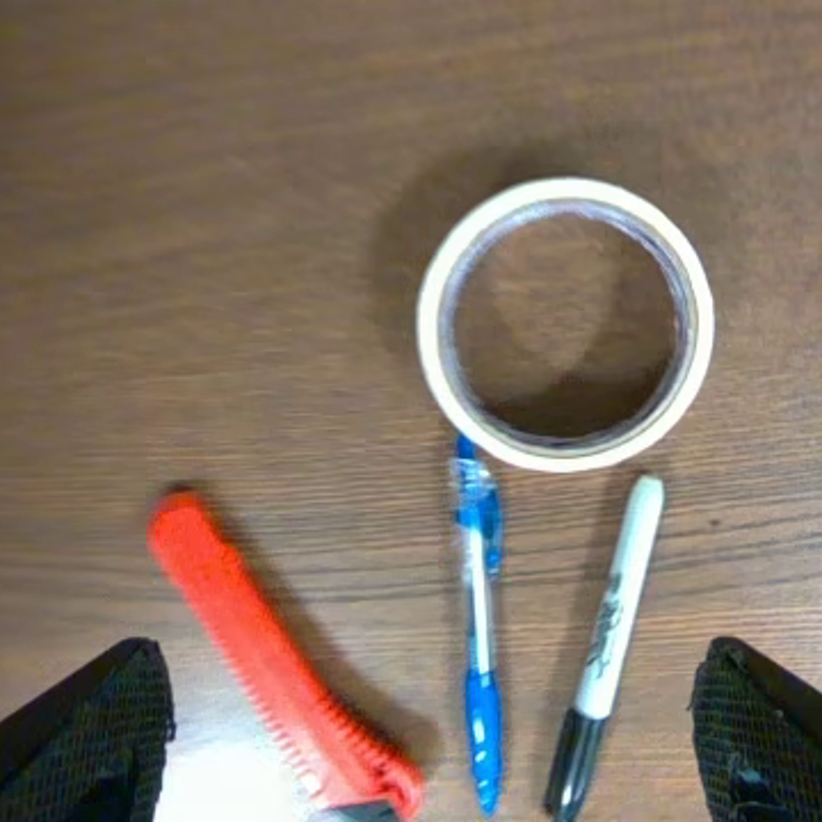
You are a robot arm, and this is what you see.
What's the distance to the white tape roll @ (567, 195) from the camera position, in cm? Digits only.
23.5
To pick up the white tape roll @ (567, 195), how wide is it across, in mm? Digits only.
94
